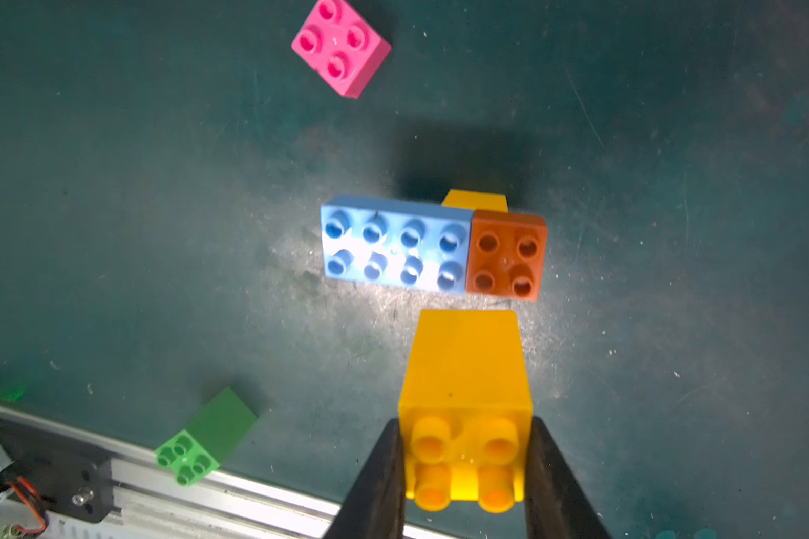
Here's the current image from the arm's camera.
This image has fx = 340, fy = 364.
1. Determine, in the wrist camera frame, whether the TCP must shift up or down to point straight at the long blue brick at <394, 242>.
The answer is up.
2. Check the wrist cam and decide if the hand goes up or down to aim at the orange brick at <507, 259>.
Up in the wrist-cam view.
3. Measure how far the yellow lego brick at <465, 393> is from the gripper's fingertips. In cm, please.
About 2.1 cm.
4. what depth is the long blue brick at <394, 242> at
In cm, please.
Roughly 14.6 cm from the viewpoint.
5. how much do we shift the wrist sideways to center the fingers on the long blue brick at <394, 242>
In cm, please.
It's 2.7 cm to the left.
6. How far in front of the tool tip does the orange brick at <507, 259> sit along the tool axis, ignoring sideways offset? In cm, please.
6.6 cm from the fingertips.
7. distance left right from fingers to the orange brick at <507, 259>? In cm, please.
From here, 2.1 cm to the right.
